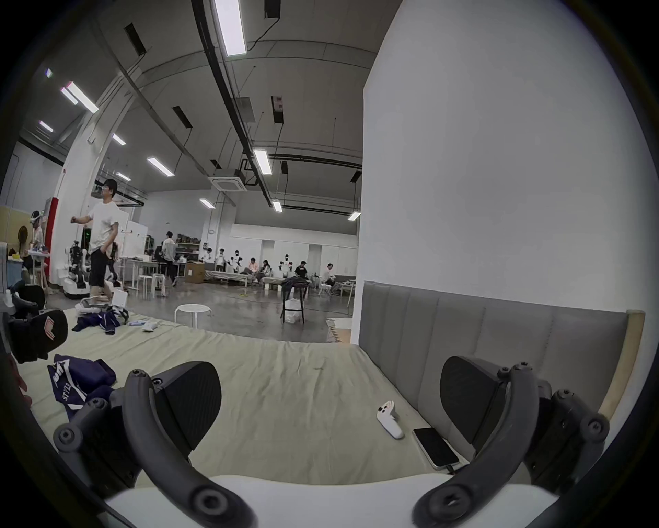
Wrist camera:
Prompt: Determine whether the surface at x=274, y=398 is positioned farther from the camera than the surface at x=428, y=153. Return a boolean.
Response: false

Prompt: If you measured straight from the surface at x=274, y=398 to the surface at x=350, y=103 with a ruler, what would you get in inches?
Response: About 232.9 inches.

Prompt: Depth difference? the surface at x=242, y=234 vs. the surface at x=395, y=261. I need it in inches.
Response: Estimated 247.9 inches.

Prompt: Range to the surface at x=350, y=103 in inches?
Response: It's 158.9 inches away.

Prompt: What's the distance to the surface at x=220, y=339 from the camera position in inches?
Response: About 35.1 inches.

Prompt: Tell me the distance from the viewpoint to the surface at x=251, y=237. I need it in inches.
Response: I'd estimate 284.1 inches.

